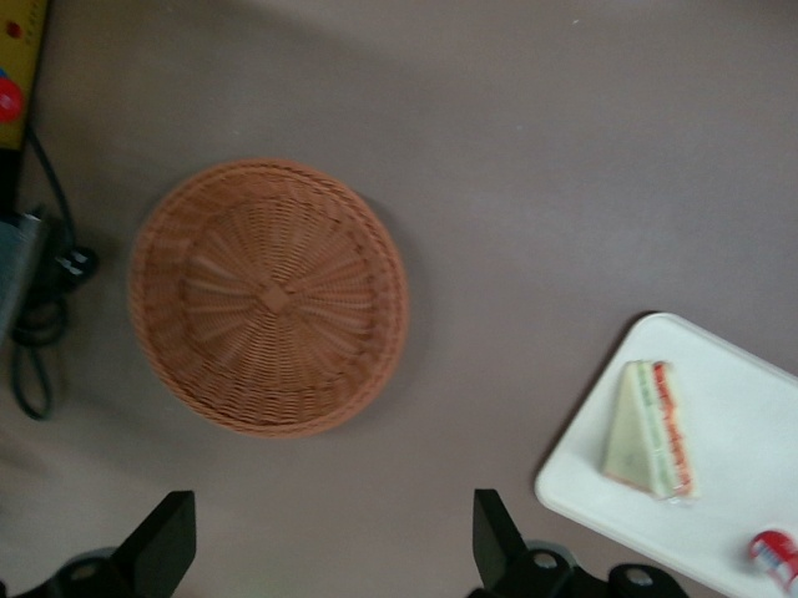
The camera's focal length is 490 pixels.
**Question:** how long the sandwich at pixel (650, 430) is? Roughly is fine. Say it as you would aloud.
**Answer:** six inches

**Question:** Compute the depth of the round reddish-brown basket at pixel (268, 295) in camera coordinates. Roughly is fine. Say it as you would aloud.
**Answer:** twenty-one inches

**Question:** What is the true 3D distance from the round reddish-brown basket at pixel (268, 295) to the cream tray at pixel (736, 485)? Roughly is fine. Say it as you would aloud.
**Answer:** twenty-three inches

